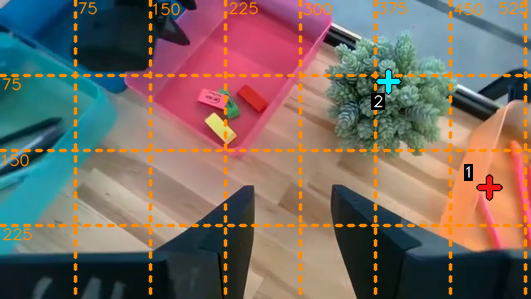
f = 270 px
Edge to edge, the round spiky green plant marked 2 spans 14.6 cm.
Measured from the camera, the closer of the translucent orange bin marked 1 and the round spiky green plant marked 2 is the round spiky green plant.
